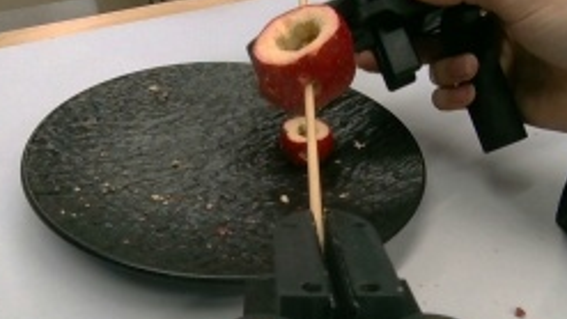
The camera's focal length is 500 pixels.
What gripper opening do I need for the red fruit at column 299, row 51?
4.1 cm
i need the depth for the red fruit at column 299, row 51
19.1 cm
